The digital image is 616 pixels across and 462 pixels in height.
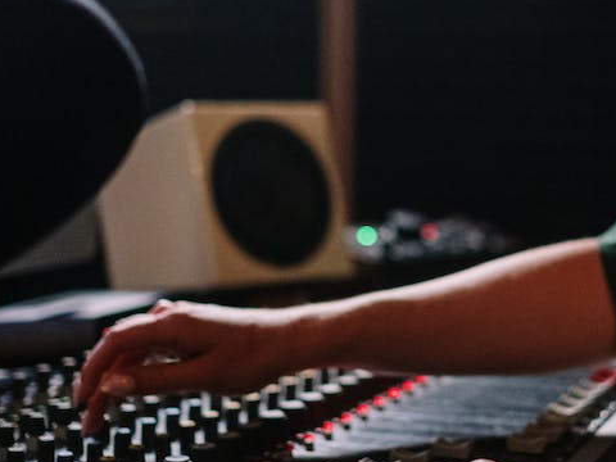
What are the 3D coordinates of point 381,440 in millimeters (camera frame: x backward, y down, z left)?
(-917, 157, -55)

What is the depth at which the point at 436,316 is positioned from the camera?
3.63 feet

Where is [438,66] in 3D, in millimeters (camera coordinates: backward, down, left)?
(-2476, -336, -265)

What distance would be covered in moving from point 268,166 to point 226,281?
0.19 meters

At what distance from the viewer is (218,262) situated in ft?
5.32

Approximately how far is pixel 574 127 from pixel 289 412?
155 centimetres

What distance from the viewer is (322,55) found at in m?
2.51

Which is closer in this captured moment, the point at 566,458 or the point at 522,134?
the point at 566,458

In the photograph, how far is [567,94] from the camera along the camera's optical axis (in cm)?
236

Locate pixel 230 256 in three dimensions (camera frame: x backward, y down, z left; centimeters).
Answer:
(-163, 3, 10)

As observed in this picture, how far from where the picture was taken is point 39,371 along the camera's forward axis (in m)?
1.12

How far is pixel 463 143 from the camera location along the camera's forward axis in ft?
8.08

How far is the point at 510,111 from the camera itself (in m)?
2.42

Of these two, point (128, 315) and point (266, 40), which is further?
point (266, 40)

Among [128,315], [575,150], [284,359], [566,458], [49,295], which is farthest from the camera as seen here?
[575,150]

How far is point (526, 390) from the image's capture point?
1098mm

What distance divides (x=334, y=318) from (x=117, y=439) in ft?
0.92

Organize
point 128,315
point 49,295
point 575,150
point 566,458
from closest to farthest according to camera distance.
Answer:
point 566,458 < point 128,315 < point 49,295 < point 575,150

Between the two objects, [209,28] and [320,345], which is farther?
[209,28]

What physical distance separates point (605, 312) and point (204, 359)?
38 cm

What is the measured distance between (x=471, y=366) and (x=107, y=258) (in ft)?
2.58

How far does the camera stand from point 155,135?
168cm

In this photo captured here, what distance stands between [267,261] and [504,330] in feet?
1.97
